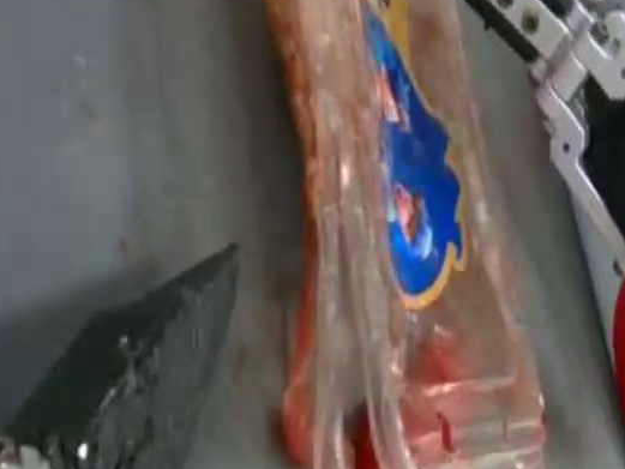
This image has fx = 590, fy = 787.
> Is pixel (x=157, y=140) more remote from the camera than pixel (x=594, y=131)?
No
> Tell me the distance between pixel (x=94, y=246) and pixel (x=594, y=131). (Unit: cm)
13.7
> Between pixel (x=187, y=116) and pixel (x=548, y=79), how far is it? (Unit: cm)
10.4
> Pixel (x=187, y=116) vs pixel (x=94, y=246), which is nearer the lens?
pixel (x=94, y=246)
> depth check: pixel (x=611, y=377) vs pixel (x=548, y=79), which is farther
pixel (x=611, y=377)
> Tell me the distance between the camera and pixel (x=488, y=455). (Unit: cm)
14.5
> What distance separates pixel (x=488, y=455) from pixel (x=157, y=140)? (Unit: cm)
9.9
